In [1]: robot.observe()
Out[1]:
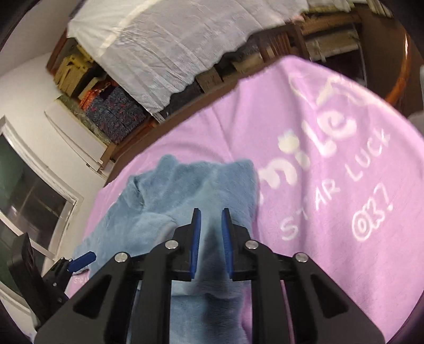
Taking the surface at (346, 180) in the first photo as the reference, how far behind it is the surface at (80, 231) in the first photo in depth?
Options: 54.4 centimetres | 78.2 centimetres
78.2 centimetres
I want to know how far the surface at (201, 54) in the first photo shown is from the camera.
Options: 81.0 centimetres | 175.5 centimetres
81.0 centimetres
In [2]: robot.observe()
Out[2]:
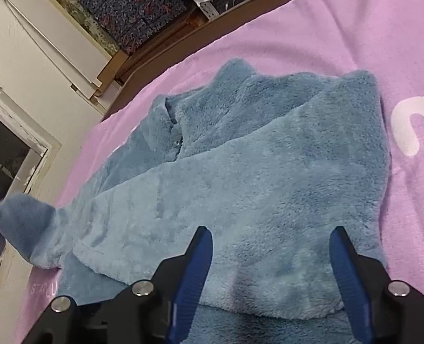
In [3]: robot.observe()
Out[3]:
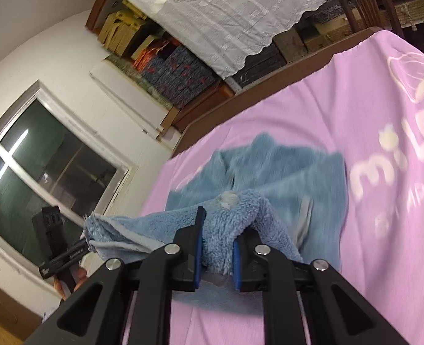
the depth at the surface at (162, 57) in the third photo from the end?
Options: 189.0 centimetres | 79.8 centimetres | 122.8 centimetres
79.8 centimetres
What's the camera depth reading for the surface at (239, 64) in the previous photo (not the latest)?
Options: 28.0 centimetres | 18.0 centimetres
28.0 centimetres
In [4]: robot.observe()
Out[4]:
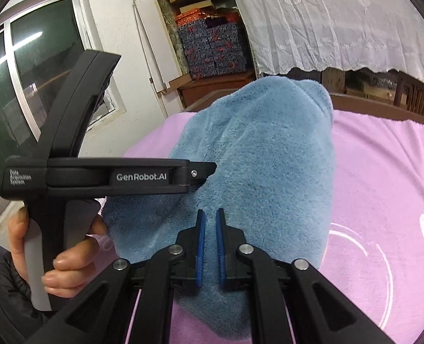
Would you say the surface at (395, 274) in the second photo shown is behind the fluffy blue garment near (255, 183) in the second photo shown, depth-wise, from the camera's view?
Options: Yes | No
No
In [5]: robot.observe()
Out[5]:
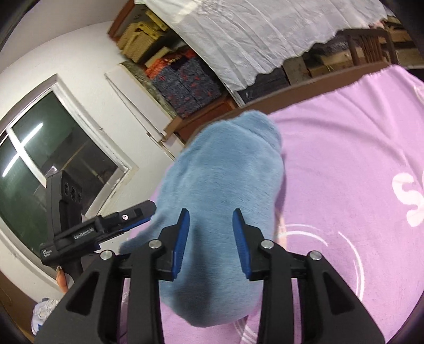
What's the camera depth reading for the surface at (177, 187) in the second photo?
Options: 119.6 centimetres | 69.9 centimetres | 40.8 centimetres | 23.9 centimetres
23.9 centimetres
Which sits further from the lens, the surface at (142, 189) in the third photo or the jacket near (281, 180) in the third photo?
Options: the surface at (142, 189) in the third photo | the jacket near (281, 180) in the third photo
the surface at (142, 189) in the third photo
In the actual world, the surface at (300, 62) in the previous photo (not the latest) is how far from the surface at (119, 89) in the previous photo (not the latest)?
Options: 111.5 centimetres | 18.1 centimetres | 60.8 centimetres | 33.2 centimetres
111.5 centimetres
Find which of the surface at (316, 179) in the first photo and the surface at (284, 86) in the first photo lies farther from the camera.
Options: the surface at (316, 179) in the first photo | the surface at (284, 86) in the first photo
the surface at (284, 86) in the first photo
